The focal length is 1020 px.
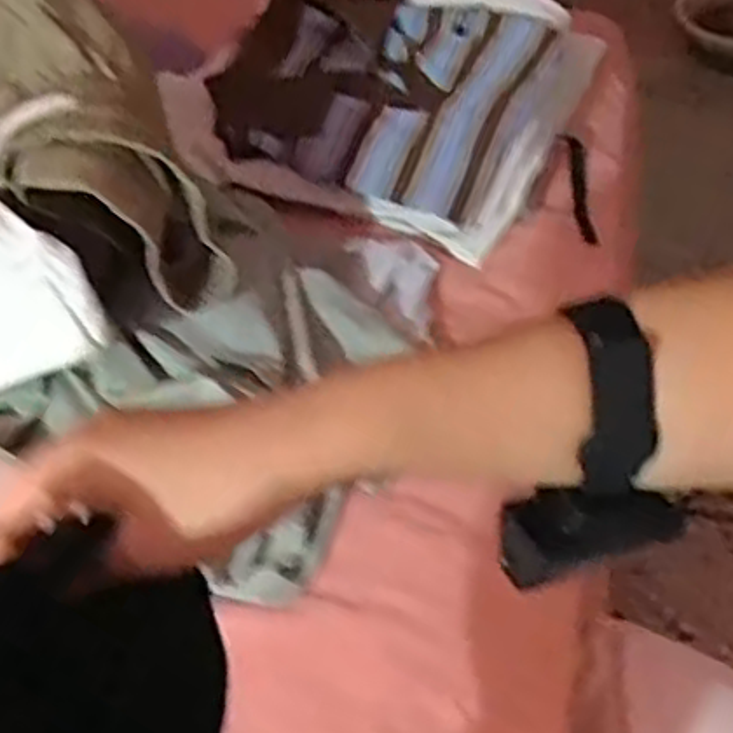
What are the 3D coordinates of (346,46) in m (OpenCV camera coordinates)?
(-0.017, -0.275, 0.878)

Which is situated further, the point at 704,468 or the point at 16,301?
the point at 16,301

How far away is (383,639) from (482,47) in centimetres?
48.3

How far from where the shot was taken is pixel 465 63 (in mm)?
828

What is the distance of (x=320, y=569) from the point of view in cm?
65.5

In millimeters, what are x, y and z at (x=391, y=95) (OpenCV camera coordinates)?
(21, -228, 856)

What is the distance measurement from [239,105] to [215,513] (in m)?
0.580

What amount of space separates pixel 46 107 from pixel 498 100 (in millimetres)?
367

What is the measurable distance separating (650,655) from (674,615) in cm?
55.8

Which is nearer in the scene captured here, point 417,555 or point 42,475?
point 42,475

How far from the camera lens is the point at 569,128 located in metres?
0.896

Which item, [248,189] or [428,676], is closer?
[428,676]

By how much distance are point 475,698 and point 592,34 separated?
647 mm

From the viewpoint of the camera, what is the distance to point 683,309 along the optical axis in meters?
0.348

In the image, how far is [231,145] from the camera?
86.3 cm

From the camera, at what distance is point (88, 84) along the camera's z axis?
61.9 centimetres

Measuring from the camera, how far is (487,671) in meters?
0.607

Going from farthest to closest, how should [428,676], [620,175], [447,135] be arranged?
[620,175]
[447,135]
[428,676]

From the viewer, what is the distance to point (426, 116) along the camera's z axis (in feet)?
2.743

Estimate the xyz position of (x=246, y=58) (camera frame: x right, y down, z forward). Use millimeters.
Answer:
(-98, -253, 839)

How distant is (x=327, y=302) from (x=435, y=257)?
11.5 cm

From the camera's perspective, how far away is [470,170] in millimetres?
802

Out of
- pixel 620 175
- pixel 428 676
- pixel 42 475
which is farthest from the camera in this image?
pixel 620 175
